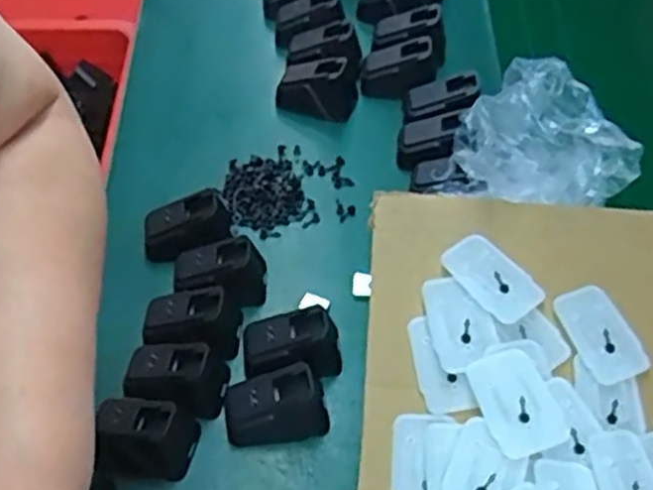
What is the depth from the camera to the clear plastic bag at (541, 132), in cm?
54.6
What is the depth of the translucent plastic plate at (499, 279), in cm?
52.8
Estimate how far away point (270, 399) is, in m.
0.489
